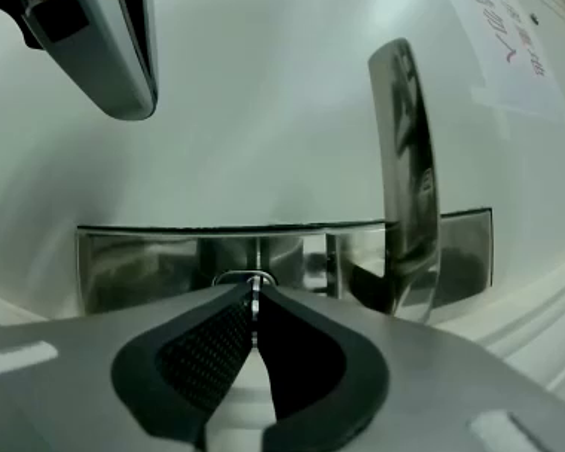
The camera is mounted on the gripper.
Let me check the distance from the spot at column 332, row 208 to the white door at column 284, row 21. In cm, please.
It comes to 16 cm.
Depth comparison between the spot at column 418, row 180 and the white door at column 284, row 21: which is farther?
The more distant is the white door at column 284, row 21.
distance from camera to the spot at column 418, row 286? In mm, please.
That's 89 mm.
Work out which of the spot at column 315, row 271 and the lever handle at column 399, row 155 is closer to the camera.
The lever handle at column 399, row 155 is in front.
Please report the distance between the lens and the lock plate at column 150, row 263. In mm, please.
It's about 134 mm away.
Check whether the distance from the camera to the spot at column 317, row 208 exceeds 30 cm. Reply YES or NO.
NO.
